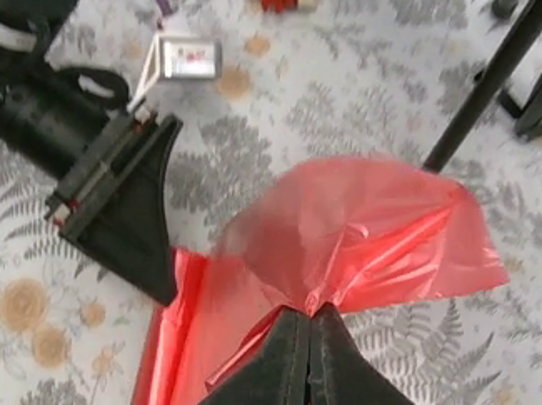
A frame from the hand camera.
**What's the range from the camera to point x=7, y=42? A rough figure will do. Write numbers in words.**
three hundred seventy-one millimetres

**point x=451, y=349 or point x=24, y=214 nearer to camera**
point x=451, y=349

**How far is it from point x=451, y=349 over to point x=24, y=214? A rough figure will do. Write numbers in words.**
three hundred forty-six millimetres

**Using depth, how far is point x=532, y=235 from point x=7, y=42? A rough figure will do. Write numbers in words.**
three hundred seventy millimetres

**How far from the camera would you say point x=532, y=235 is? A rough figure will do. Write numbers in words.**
four hundred seventy-two millimetres

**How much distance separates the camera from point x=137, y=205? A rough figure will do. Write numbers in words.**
four hundred fifteen millimetres

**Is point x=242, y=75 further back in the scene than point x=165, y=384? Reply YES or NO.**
YES

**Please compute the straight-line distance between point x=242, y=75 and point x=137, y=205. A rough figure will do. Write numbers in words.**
one hundred seventy-six millimetres

